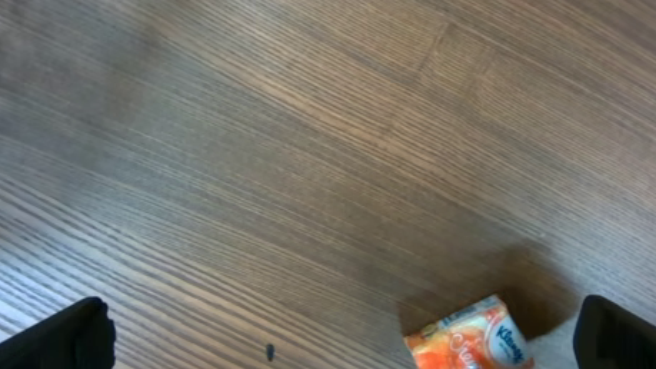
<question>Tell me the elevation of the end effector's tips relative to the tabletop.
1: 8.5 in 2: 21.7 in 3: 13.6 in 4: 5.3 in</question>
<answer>1: 8.5 in</answer>
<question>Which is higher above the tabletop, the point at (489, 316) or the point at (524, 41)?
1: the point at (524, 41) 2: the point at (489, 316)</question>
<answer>2: the point at (489, 316)</answer>
